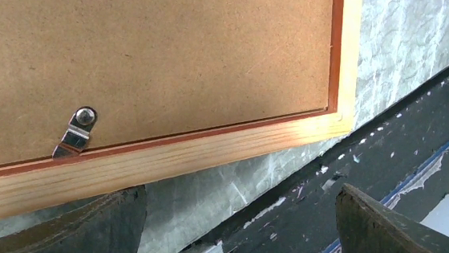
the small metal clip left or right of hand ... Left
